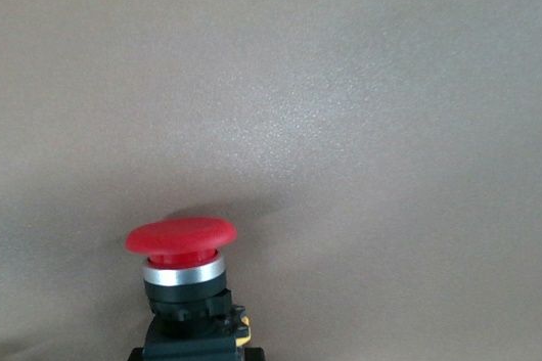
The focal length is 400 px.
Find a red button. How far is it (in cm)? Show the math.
Pixel: (185, 242)
Edges: (126, 246), (233, 239)
Size in pixels = √((233 − 126)² + (246 − 239)²) = 107 px
Actual size ≈ 4.0 cm
Depth = focal length × actual size ÷ size in pixels = 400 × 4.0 ÷ 107 = 15.0 cm
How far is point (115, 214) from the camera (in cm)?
16.2
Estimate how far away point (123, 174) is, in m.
0.160
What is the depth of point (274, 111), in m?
0.159
